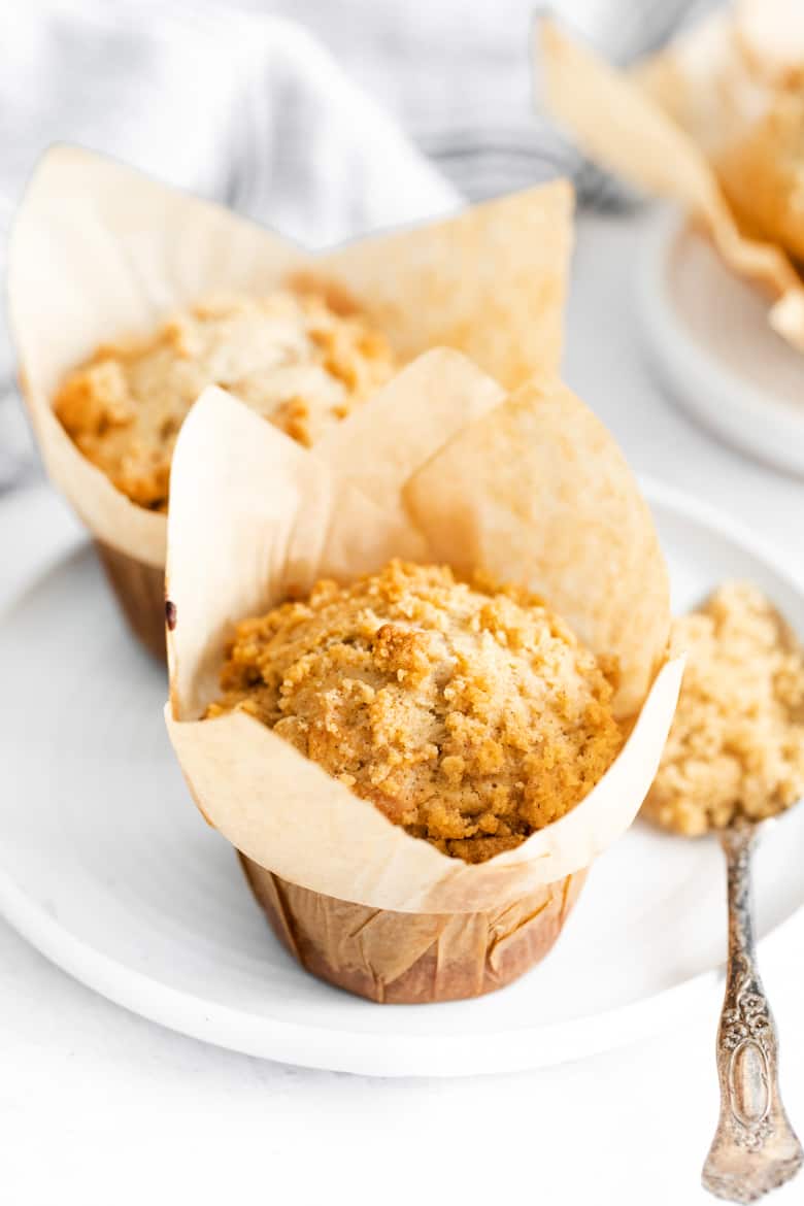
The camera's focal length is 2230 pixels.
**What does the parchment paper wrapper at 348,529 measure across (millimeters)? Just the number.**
96

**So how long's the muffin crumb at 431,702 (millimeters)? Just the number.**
71

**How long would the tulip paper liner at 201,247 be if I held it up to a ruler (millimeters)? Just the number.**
127

